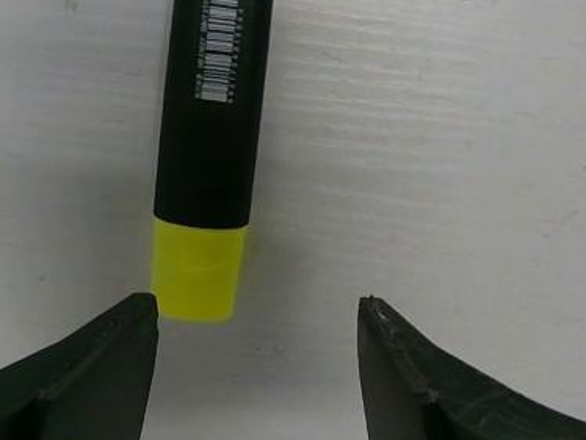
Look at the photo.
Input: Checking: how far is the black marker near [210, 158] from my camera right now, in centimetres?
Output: 16.6cm
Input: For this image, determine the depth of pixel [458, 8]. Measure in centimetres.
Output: 17.0cm
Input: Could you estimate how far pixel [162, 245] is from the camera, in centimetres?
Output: 17.7cm
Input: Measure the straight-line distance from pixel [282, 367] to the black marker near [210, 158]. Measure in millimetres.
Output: 86mm
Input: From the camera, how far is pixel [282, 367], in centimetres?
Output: 21.6cm
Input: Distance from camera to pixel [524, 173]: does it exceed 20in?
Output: no
